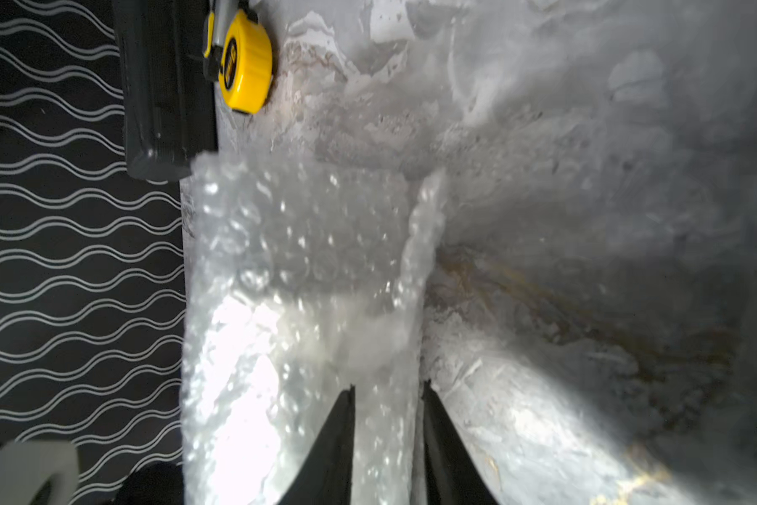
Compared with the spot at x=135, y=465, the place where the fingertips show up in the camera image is higher.
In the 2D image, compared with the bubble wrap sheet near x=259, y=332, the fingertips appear lower.
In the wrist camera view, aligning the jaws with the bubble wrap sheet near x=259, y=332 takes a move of 0.041 m to the left and 0.028 m up.
